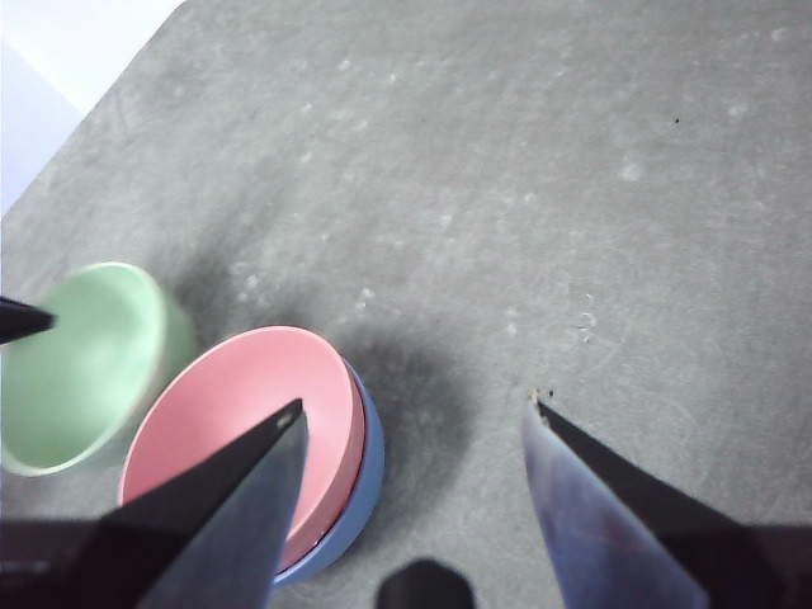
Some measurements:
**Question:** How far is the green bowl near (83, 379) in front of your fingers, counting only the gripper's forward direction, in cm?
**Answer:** 29.6 cm

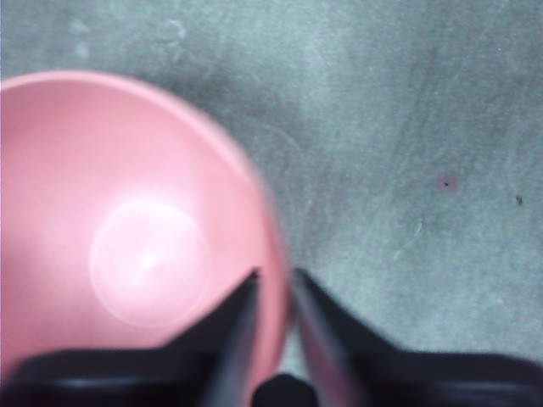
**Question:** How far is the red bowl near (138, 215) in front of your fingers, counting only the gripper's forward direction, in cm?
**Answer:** 6.9 cm

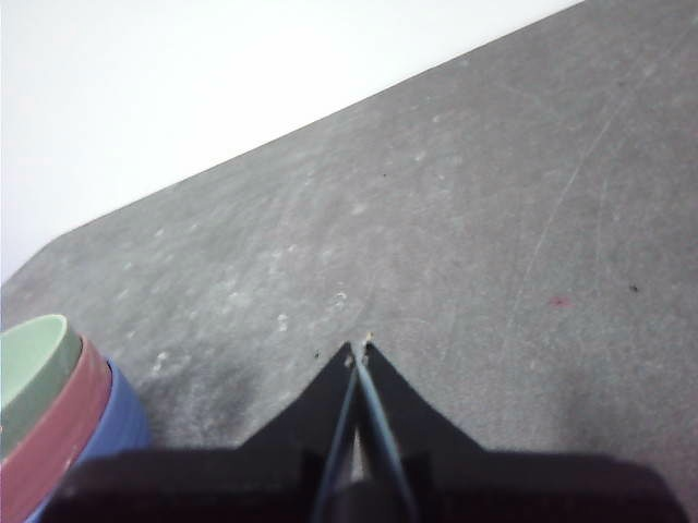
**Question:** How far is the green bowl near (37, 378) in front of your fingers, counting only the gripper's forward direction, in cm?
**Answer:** 10.1 cm

